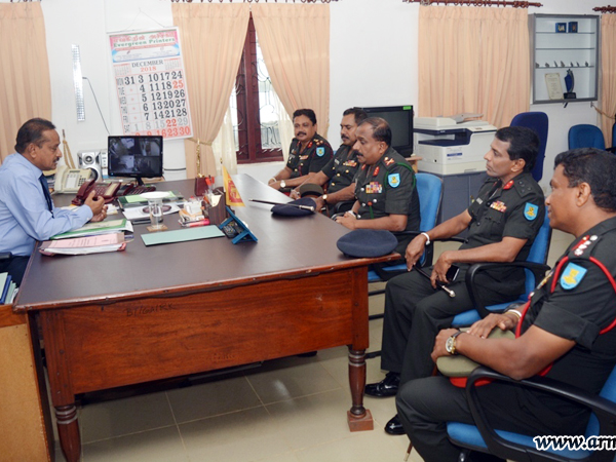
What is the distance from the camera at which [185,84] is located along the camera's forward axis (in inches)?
212

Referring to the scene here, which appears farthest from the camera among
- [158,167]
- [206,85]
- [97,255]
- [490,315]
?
[206,85]

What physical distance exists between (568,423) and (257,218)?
1.91m

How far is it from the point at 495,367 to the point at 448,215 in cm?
433

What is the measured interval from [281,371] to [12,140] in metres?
3.45

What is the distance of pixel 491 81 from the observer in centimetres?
651

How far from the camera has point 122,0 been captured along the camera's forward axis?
5186 millimetres

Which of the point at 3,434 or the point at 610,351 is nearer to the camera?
the point at 610,351

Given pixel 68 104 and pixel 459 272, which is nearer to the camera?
pixel 459 272

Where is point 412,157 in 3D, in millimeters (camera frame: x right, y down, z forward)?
(1032, -727, 5910)

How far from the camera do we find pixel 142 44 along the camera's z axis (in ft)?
17.1

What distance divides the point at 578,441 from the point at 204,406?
1.71 meters

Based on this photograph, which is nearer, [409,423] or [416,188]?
[409,423]

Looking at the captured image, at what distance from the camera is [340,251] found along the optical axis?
2448 mm

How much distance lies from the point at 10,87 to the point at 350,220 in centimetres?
340

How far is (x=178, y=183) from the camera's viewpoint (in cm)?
460

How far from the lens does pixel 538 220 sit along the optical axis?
8.40ft

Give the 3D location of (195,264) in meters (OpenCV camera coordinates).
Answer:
(-0.44, 0.13, 2.33)

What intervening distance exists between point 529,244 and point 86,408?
2.18m

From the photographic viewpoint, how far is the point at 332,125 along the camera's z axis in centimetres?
606

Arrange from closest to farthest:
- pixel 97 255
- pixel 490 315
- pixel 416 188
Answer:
1. pixel 490 315
2. pixel 97 255
3. pixel 416 188

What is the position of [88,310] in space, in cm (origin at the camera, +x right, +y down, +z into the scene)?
(-76, 28, 206)

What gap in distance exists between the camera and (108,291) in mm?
2060
